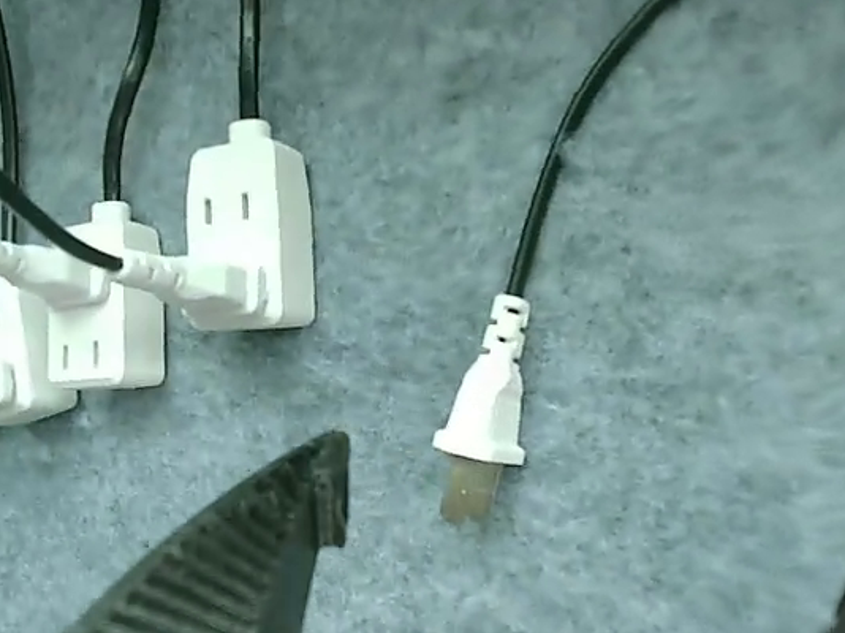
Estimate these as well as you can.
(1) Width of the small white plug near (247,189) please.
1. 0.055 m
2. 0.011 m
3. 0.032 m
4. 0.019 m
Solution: 3
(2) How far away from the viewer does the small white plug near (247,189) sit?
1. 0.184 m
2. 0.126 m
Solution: 1
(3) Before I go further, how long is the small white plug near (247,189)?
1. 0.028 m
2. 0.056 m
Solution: 2
